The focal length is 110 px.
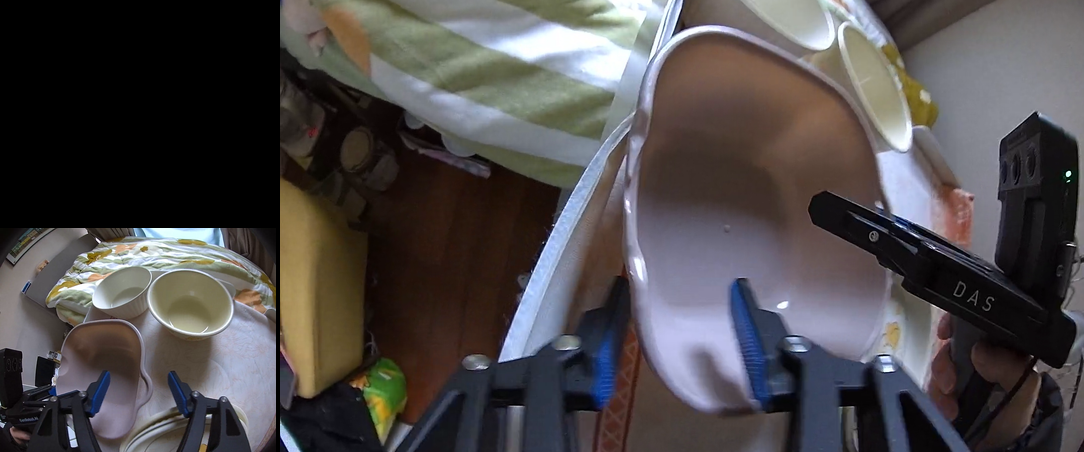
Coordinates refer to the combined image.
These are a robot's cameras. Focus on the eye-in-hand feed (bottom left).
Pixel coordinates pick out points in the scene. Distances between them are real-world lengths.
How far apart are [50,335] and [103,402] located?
107.9 centimetres

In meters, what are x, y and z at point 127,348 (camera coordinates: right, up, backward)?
(-0.017, -0.004, -0.158)

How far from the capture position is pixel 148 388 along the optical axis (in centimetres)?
8.4

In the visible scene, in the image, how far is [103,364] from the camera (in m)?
0.174

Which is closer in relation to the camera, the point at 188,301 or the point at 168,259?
the point at 188,301

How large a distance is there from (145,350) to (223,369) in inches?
4.84

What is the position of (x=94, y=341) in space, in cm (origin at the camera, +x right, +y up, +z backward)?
(-7.4, 0.6, -16.4)

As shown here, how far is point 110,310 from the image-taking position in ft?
0.458

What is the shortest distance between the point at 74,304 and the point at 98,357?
1.411 feet

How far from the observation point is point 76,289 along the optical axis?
16.85 inches

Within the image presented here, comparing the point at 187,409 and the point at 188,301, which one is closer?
the point at 187,409

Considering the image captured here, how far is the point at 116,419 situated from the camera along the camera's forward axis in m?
0.138

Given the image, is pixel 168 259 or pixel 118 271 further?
pixel 168 259

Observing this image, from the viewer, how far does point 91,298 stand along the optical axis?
17.17 inches

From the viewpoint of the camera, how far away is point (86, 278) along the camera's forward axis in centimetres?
58.1

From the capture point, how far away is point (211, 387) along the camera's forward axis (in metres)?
0.112

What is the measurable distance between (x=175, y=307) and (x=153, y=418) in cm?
16.0

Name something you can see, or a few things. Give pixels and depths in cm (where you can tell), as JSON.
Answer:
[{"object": "pink square dish", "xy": [103, 365], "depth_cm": 17.4}, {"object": "white ribbed bowl", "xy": [122, 291], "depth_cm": 20.6}, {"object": "bed", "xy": [155, 253]}, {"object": "cream round bowl", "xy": [189, 304], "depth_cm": 14.8}]
